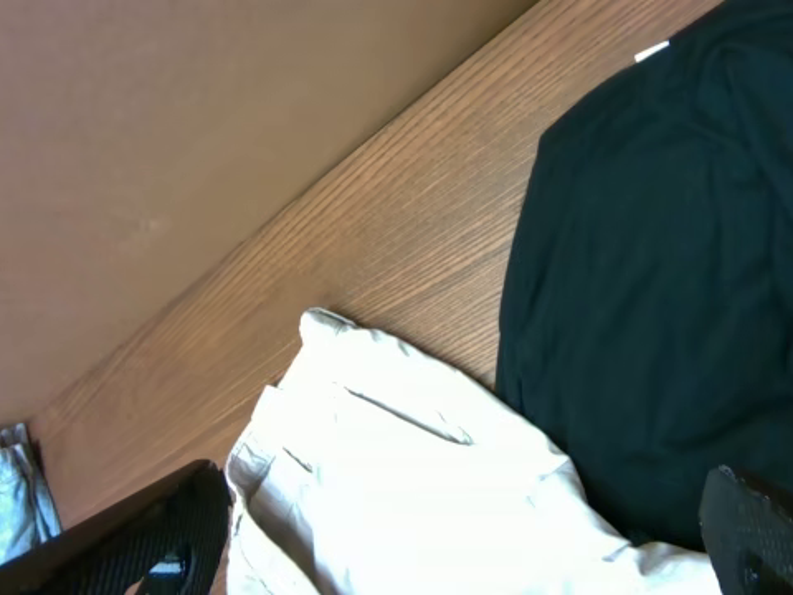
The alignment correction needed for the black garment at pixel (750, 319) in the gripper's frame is 17.7 centimetres to the right and 8.1 centimetres down.
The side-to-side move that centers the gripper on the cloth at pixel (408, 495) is 5.1 centimetres to the left.
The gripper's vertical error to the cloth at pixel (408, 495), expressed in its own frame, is 28.4 centimetres down.
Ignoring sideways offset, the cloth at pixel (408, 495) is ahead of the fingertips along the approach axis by 28.3 centimetres.
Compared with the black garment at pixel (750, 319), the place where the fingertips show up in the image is lower.
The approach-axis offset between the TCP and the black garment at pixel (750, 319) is 22.6 centimetres.
